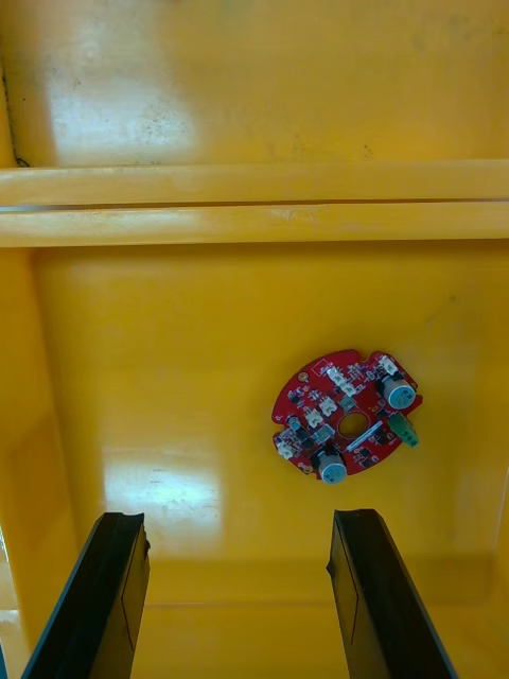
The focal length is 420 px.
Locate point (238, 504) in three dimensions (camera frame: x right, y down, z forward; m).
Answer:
(-0.004, 0.120, 0.285)

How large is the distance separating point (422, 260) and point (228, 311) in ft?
0.381

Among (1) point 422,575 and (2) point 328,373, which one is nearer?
(2) point 328,373

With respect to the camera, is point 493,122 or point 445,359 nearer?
point 493,122

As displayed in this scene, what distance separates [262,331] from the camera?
0.825 ft

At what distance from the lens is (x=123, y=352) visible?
0.256 metres

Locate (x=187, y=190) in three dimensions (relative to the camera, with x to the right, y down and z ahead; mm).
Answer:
(-24, -57, 171)

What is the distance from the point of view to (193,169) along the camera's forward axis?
169 millimetres

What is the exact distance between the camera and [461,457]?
0.274m

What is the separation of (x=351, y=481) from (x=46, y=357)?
0.702ft

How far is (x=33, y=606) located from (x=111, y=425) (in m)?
0.114

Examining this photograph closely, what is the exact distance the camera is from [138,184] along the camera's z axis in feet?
0.560

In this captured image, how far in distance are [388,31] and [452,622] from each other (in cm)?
38.3

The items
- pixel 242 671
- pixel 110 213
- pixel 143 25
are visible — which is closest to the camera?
pixel 110 213

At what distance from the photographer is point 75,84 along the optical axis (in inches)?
8.59

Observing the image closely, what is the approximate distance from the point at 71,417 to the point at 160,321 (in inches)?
3.52

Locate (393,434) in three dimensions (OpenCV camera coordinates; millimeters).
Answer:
(95, 67, 265)

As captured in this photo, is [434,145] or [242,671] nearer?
[434,145]

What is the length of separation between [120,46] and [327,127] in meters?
0.116

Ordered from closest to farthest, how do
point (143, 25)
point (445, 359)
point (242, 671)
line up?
point (143, 25) < point (445, 359) < point (242, 671)

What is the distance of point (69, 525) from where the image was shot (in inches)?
11.29

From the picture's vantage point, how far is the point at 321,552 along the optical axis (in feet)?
0.968

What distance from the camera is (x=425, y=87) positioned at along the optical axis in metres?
0.217
